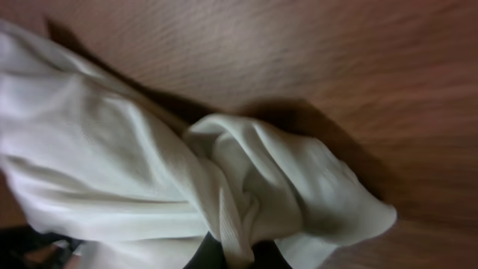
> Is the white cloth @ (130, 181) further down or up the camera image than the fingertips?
Up
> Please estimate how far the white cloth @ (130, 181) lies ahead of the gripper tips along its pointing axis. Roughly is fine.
Approximately 2 centimetres
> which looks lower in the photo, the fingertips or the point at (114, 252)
The point at (114, 252)
